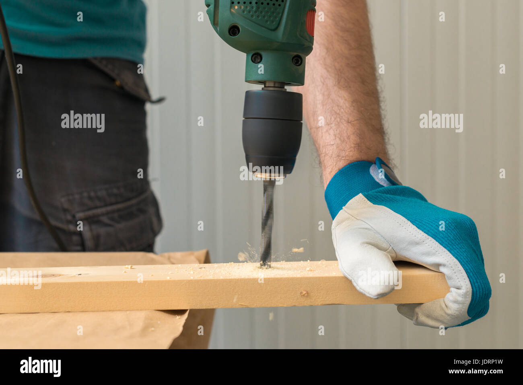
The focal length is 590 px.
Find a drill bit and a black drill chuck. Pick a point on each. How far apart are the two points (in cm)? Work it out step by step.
Drill bit: at (267, 222), depth ≈ 46.1 cm
Black drill chuck: at (272, 129), depth ≈ 42.3 cm
Offset in the image plane ≈ 6.9 cm
Depth offset = 46.1 - 42.3 = 3.8 cm
Straight-line distance = sqrt(offset in the image plane^2 + depth offset^2) = sqrt(6.9^2 + 3.8^2) = 7.9 cm
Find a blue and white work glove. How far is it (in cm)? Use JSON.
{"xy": [406, 238], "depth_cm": 43.7}
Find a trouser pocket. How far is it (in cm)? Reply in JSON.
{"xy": [116, 217], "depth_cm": 60.8}
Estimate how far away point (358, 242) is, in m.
0.436
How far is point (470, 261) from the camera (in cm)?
42.2
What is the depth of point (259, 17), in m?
0.423
